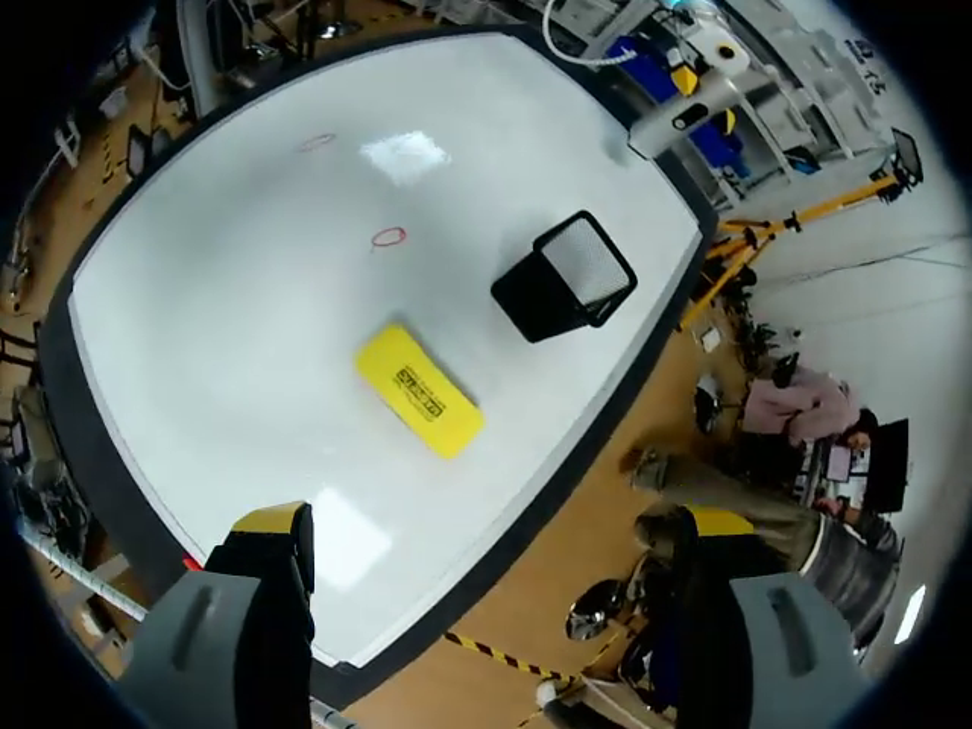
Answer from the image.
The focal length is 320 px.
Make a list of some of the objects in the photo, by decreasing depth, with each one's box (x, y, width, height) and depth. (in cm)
1. black mesh pen holder: [491, 211, 145, 132]; 28.9 cm
2. yellow whiteboard eraser: [355, 323, 128, 136]; 24.1 cm

